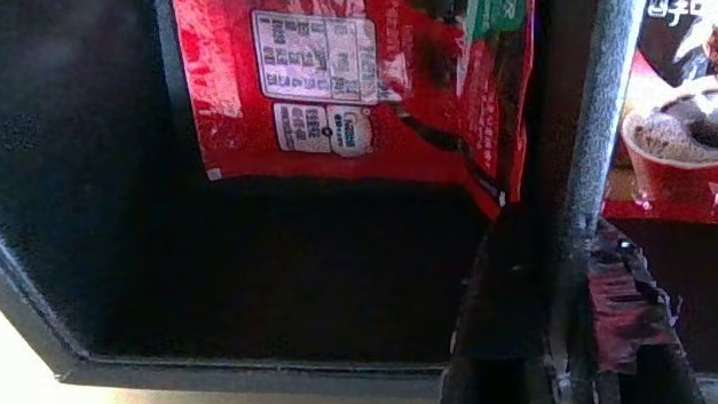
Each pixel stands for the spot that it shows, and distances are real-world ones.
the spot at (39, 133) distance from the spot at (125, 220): 3.2 centimeters.
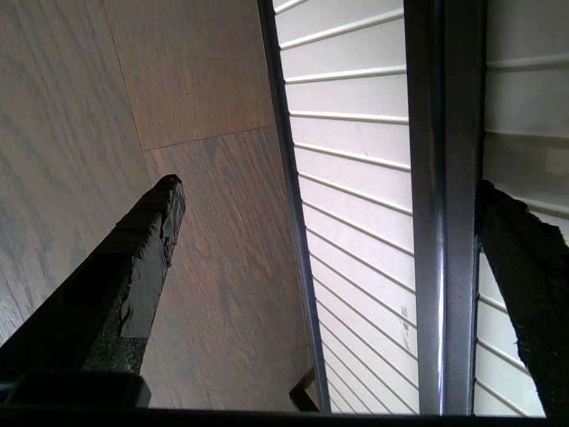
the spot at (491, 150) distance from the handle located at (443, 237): 3.3 centimeters.
